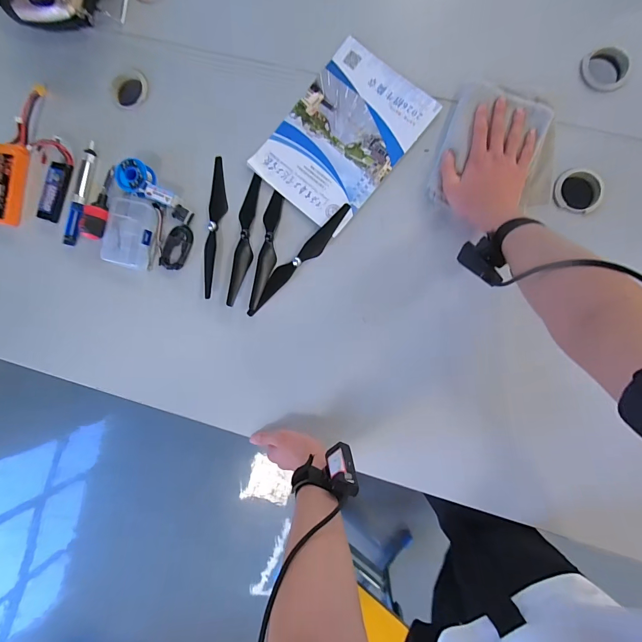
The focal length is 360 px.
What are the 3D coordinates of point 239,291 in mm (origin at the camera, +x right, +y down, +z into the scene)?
(-133, -48, 576)

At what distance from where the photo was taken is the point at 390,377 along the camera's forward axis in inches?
23.03

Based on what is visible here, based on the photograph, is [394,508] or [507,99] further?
[394,508]

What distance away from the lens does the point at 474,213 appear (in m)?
0.515

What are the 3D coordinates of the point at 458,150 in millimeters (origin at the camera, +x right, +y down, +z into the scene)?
(203, -252, 526)

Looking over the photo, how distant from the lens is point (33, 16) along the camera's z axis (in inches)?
20.79

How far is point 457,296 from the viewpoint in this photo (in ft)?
1.780

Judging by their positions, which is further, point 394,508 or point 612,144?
point 394,508

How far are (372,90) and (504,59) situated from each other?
86.1 cm

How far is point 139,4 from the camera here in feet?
1.939

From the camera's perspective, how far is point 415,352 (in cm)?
57.3

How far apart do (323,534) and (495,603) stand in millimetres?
278

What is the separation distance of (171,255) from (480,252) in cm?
47.3

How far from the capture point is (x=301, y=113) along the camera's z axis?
56.2 centimetres

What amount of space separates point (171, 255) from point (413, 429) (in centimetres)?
48.8

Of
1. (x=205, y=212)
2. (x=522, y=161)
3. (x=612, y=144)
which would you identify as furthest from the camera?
(x=612, y=144)

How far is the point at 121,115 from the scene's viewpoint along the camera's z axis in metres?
0.594

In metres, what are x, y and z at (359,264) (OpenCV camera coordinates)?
(0.061, -0.091, 0.571)

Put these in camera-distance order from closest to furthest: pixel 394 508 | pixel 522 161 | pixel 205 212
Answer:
1. pixel 522 161
2. pixel 205 212
3. pixel 394 508

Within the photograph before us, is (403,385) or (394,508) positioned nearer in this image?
(403,385)

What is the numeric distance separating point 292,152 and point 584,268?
1.433ft

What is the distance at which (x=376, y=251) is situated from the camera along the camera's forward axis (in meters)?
0.565

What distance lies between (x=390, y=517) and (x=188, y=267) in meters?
1.159
